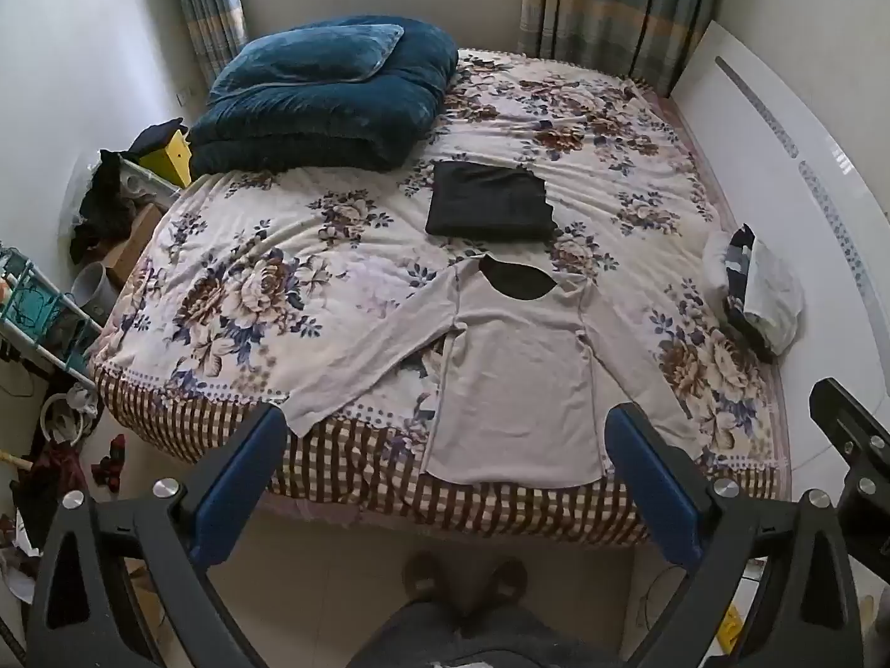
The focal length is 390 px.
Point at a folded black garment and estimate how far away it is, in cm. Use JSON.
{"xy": [489, 210], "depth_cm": 96.5}
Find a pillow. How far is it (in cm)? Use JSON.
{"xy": [310, 57], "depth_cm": 103.9}
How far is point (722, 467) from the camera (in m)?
0.611
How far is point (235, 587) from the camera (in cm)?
82.4
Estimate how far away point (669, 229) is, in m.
0.962
